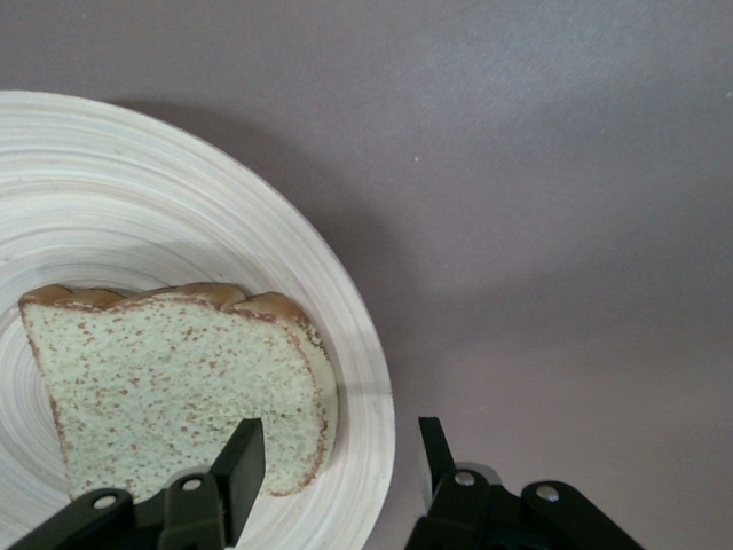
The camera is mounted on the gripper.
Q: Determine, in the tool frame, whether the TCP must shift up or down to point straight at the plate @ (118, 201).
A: Up.
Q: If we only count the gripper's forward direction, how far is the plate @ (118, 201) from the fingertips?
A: 4.4 centimeters.
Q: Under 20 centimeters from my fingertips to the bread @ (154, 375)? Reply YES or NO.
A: YES.
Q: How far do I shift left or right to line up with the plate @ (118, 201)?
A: 10.0 centimeters to the left.
